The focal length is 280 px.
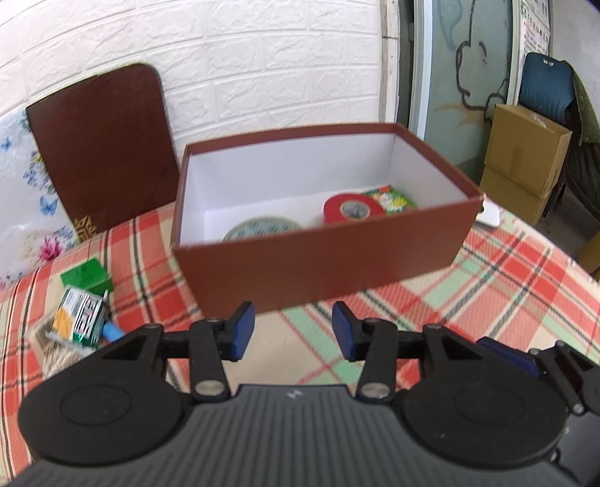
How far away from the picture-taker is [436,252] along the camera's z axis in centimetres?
26.0

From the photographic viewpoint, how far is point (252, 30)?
36.4cm

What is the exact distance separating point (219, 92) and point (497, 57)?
1.136 meters

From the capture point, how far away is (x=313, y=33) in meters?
0.414

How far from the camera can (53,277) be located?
0.298 metres

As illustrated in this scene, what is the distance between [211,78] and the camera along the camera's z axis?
1.251 feet

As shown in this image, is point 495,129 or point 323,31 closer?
point 323,31

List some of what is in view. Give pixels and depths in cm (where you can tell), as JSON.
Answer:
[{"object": "red tape roll", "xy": [352, 210], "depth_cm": 31.3}, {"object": "pale tape roll", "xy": [262, 229]}, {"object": "green-and-white packet", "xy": [78, 314], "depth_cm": 21.1}, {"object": "green block", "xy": [86, 276], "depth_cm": 26.9}, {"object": "brown box", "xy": [322, 262], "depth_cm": 22.1}, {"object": "green patterned packet", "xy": [392, 197], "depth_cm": 35.9}]

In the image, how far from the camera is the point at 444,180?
0.278m

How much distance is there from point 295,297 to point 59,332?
24.8 centimetres

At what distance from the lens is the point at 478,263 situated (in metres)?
0.287

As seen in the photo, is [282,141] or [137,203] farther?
[137,203]

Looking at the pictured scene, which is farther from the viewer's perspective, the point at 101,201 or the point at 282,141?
the point at 101,201

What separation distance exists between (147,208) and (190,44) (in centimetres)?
27.4

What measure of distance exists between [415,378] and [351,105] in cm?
54.9

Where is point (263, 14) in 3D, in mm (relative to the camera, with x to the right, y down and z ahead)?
(-47, -383, 352)

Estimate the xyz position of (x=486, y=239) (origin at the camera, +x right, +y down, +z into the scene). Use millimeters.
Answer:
(264, -4, 314)

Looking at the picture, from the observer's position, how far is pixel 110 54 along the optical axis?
271mm
